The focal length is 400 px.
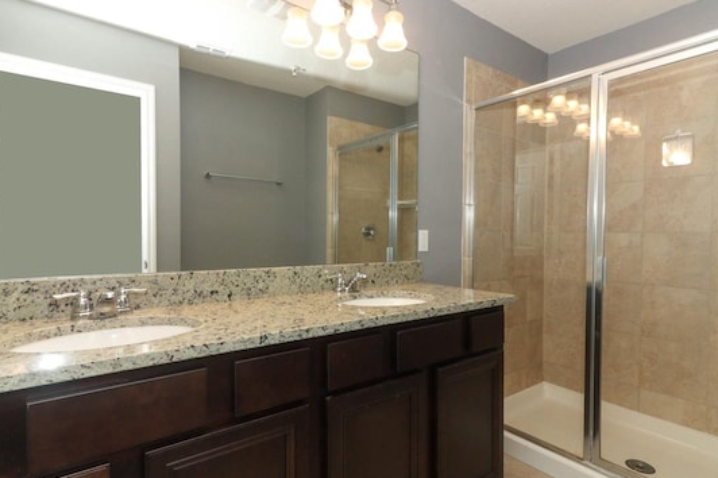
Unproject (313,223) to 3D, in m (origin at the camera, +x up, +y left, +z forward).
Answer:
(0.07, 0.20, 1.77)

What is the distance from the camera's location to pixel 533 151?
265 centimetres

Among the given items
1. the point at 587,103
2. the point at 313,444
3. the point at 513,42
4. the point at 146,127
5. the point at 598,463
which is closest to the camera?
the point at 313,444

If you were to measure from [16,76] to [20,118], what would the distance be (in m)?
0.12

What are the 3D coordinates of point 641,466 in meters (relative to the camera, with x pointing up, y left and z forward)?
(-1.13, -1.40, 1.89)

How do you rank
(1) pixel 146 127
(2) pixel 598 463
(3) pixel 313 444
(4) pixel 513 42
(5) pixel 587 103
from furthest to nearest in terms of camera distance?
(4) pixel 513 42 > (5) pixel 587 103 > (2) pixel 598 463 > (1) pixel 146 127 > (3) pixel 313 444

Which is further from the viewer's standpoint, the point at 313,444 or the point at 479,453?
the point at 479,453

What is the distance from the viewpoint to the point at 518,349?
266 cm

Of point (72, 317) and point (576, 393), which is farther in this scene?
point (576, 393)

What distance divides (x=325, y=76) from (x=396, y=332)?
3.94 ft

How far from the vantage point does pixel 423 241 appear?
2.14 m

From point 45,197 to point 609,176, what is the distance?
2.47 meters

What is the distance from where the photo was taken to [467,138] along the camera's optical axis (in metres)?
2.34

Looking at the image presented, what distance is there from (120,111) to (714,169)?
9.05ft

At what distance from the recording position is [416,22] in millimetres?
2108

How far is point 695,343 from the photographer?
2.13 metres

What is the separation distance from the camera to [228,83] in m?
1.58

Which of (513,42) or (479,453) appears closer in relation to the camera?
(479,453)

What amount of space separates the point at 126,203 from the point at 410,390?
1.17 m

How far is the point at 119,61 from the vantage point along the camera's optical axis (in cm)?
138

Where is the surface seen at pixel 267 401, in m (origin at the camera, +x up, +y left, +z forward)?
(-0.42, 0.23, 1.02)

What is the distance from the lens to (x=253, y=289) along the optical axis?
61.6 inches

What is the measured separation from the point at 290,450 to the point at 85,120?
3.94 feet
